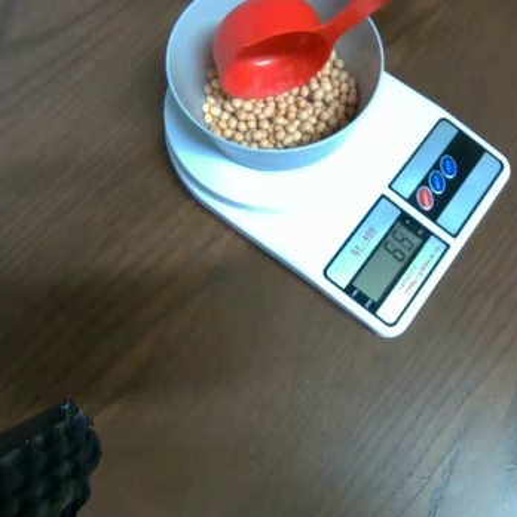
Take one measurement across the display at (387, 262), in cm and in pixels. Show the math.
True span ≈ 5.1 cm
Edges: (366, 293), (410, 230)
Apparent span = √((410 − 366)² + (293 − 230)²) = 77 px
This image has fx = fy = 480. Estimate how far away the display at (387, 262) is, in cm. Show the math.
Distance from the camera = focal length × true span / apparent span = 480 × 5.1 / 77 = 31.8 cm
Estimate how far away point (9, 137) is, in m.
0.337
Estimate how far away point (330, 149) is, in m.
0.271
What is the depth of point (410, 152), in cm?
32.3
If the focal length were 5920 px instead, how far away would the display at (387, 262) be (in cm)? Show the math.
Distance from the camera = focal length × true span / apparent span = 5920 × 5.1 / 77 = 392.1 cm
